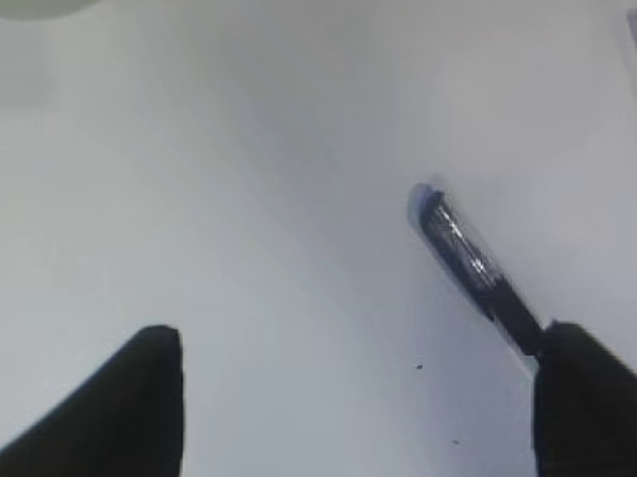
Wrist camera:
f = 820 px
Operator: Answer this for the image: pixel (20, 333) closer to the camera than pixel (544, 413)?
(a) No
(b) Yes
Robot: a
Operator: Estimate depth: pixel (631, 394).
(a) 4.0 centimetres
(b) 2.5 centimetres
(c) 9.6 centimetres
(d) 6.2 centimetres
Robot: c
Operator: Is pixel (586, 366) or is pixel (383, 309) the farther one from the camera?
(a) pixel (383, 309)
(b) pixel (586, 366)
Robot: a
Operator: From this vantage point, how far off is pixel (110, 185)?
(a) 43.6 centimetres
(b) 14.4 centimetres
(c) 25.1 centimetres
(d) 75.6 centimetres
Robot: c
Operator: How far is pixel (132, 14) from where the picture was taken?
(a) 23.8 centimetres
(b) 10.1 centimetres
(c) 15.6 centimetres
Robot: a
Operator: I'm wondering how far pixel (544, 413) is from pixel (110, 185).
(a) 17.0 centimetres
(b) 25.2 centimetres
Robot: a
